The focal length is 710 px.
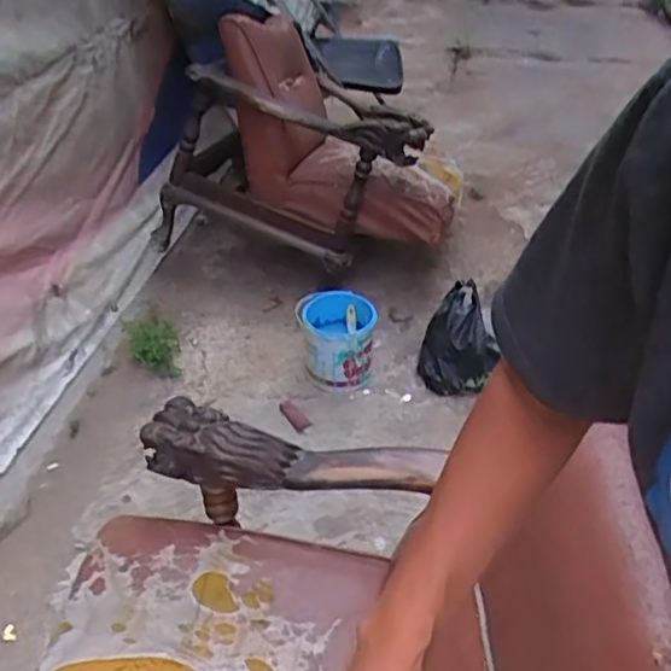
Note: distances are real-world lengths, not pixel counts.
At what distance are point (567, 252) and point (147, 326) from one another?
5.802 ft

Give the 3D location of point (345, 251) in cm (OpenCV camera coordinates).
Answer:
(3.0, -24.3, 205.6)

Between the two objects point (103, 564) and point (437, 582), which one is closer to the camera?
point (437, 582)

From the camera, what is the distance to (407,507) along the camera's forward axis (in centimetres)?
158.4

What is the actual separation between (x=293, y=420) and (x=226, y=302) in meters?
0.564

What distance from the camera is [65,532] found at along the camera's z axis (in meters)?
1.544

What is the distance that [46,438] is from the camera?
1.712 meters

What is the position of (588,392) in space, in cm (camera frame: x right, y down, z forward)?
(12.8, 2.9, 35.9)

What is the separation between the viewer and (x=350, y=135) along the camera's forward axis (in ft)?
6.106

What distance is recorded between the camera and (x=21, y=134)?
1685mm

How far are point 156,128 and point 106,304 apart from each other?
0.748m

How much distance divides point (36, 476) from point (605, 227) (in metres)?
1.612

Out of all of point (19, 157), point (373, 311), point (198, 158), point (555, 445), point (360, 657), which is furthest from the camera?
point (198, 158)

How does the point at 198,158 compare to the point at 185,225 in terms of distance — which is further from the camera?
the point at 185,225

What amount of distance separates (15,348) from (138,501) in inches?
19.38

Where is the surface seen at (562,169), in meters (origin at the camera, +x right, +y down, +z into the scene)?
(0.879, -0.641, 2.736)

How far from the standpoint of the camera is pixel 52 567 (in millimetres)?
1482

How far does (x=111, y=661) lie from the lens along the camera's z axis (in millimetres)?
875

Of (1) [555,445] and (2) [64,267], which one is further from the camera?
(2) [64,267]

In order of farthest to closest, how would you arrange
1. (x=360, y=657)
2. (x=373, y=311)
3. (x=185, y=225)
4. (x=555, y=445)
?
1. (x=185, y=225)
2. (x=373, y=311)
3. (x=555, y=445)
4. (x=360, y=657)

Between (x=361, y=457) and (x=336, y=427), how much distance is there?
0.798m

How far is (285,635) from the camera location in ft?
2.987

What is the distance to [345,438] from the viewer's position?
5.793 feet
